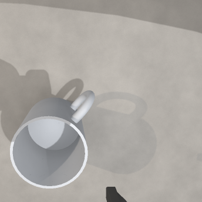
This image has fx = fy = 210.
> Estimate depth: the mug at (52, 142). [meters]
roughly 0.316 meters
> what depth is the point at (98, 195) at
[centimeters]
roughly 35.2 centimeters
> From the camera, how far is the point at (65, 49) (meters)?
roughly 0.291 meters
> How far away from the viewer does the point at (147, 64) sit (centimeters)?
roughly 31.5 centimeters
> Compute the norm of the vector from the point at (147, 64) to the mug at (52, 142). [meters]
roughly 0.180 meters
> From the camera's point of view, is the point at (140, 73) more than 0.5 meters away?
no
